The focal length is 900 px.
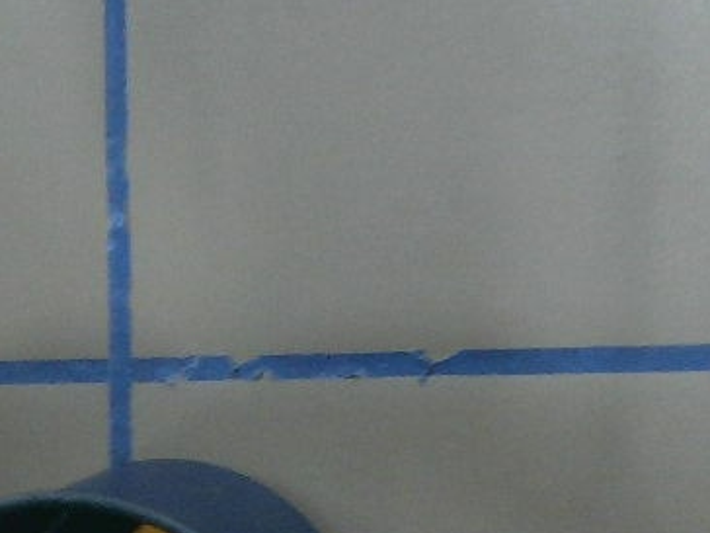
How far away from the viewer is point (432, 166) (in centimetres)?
35.5

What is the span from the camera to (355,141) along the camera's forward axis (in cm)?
36.2

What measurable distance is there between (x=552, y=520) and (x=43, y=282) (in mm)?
230

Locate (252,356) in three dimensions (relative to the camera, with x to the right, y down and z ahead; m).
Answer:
(-0.041, 0.036, 0.372)

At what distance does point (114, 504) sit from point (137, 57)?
18.4cm

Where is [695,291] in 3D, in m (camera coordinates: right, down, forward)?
(0.127, 0.010, 0.333)

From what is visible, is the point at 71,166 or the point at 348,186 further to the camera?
the point at 71,166

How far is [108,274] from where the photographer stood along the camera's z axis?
38.6 centimetres

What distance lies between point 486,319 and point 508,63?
10.1cm

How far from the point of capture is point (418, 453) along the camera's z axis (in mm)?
357

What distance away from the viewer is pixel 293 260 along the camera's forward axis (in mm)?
368

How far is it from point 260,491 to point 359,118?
15.2 cm

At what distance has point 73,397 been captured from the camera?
0.389m

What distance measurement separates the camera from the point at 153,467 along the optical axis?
0.358 meters

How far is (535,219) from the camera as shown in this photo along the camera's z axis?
346 millimetres

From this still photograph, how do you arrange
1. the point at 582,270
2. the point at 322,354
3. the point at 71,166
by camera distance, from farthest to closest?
the point at 71,166 > the point at 322,354 > the point at 582,270

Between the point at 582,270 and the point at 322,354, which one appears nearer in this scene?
the point at 582,270

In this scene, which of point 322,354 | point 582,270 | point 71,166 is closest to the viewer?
point 582,270

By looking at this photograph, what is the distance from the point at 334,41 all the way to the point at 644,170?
0.134 meters

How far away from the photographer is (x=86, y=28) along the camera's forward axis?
38.8 centimetres

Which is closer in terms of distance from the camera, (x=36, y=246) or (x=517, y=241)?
(x=517, y=241)

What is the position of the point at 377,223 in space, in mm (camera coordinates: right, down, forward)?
(9, -17, 360)

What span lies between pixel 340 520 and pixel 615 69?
0.206m
